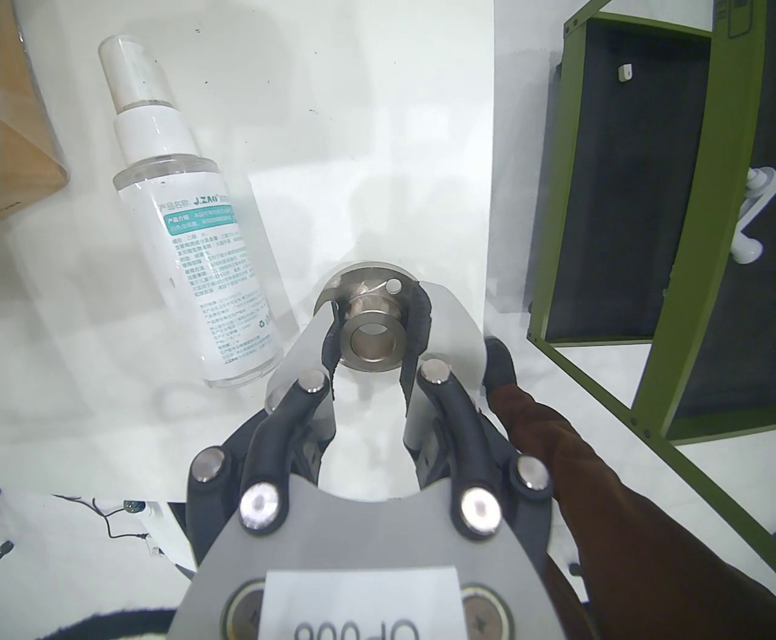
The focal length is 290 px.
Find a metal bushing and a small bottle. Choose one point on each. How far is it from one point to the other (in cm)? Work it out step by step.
Metal bushing: at (373, 292), depth ~ 12.5 cm
Small bottle: at (173, 194), depth ~ 10.9 cm
Offset in the image plane ~ 8.4 cm
Depth offset = 12.5 - 10.9 = 1.6 cm
Straight-line distance = sqrt(offset in the image plane**2 + depth offset**2) = sqrt(8.4**2 + 1.6**2) = 8.6 cm
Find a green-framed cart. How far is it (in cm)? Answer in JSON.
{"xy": [653, 156], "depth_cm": 54.9}
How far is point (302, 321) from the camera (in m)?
0.158
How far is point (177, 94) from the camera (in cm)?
12.3
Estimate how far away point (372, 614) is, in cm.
4.4
